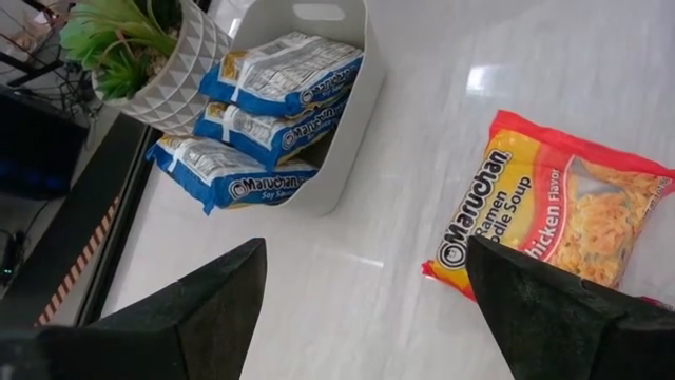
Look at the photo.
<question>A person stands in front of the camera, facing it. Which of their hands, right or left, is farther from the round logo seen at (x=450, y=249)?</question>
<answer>Right</answer>
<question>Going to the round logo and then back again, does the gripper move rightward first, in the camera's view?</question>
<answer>Yes</answer>
